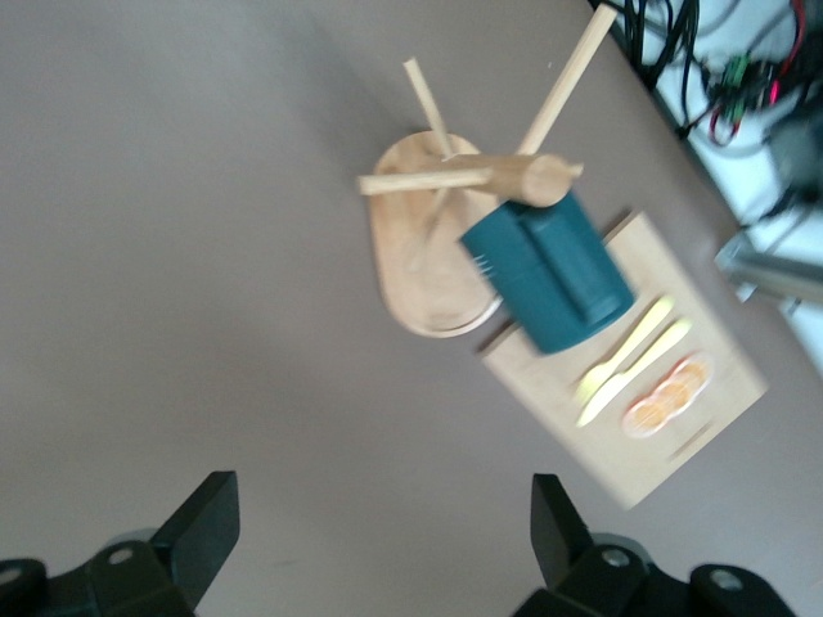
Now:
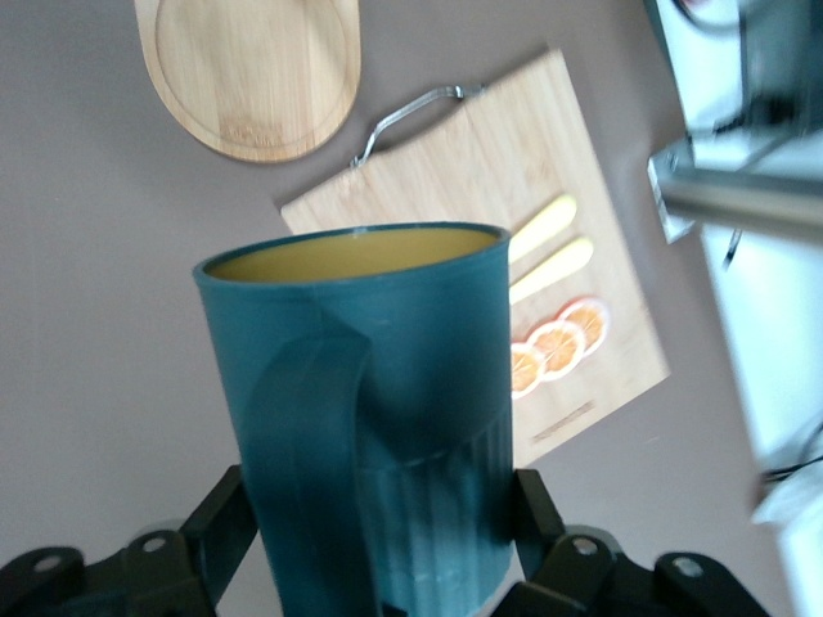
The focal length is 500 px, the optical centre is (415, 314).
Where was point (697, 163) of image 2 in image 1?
[754, 246]
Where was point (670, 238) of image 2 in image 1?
[743, 299]
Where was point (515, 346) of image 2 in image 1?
[642, 402]
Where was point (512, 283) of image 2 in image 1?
[635, 361]
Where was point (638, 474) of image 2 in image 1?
[758, 466]
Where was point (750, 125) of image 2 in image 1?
[790, 207]
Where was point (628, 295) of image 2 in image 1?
[721, 345]
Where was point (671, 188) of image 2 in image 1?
[738, 270]
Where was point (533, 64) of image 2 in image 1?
[624, 224]
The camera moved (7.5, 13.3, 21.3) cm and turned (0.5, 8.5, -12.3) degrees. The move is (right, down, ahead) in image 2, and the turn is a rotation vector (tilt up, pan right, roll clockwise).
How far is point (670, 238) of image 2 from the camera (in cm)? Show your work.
In image 1: (743, 299)
Lens distortion: small
Without the rotation = (743, 299) rotated by (-0.5, -8.5, 12.3) degrees = (642, 362)
Disparity in y = 362 - 238 = 124 px
Pixels from centre = 362 - 314 = 48 px
Depth = (focal length * move down - pixels from centre * move ahead) / disparity = (500 * 13.3 - 48 * 21.3) / 124 = (6650 - 1022.4) / 124 = 5627.6 / 124 = 45.4 cm
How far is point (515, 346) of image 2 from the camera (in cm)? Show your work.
In image 1: (642, 402)
Lens distortion: small
Without the rotation = (642, 402) rotated by (-0.5, -8.5, 12.3) degrees = (536, 438)
Disparity in y = 438 - 346 = 92 px
Pixels from centre = 438 - 314 = 124 px
Depth = (focal length * move down - pixels from centre * move ahead) / disparity = (500 * 13.3 - 124 * 21.3) / 92 = (6650 - 2641.2) / 92 = 4008.8 / 92 = 43.6 cm
